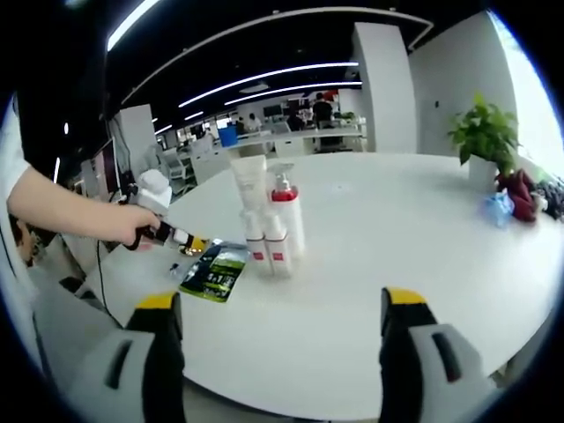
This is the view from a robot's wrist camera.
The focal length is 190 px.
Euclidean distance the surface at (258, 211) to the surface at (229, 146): 2.80 m
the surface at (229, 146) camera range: 2.74 m
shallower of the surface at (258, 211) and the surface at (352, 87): the surface at (258, 211)
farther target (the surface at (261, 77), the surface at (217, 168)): the surface at (261, 77)
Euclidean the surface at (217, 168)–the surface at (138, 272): 2.70 m
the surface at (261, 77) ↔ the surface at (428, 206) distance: 4.96 m
